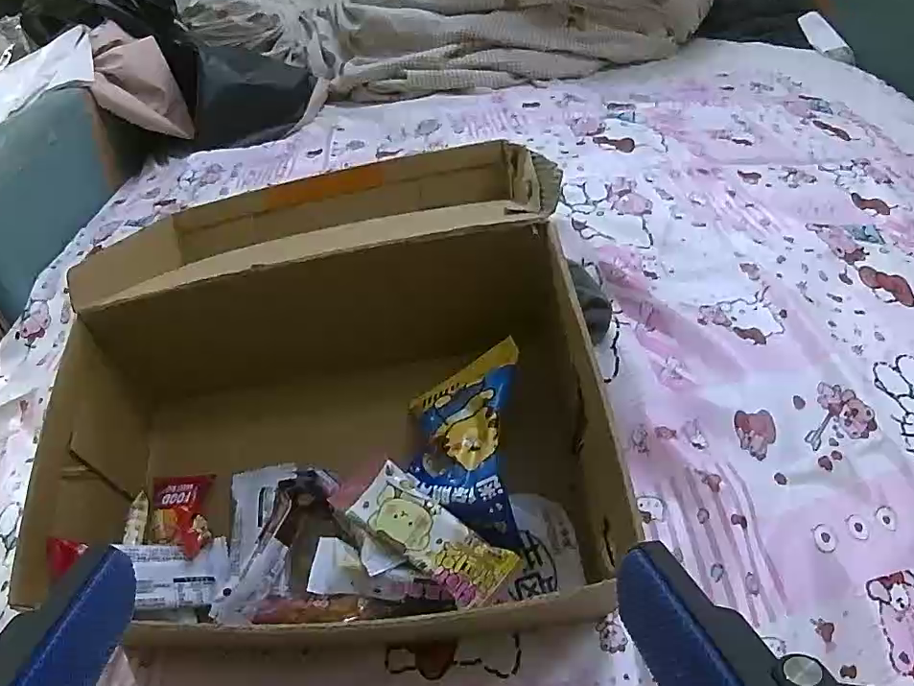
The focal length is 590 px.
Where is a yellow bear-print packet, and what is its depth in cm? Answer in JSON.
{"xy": [390, 510], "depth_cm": 27.7}
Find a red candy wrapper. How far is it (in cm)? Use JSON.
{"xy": [177, 519], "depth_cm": 32.9}
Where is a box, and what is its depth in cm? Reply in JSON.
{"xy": [279, 324], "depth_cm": 34.1}
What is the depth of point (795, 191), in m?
0.46
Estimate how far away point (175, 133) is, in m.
0.92
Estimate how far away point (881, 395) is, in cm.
27.5
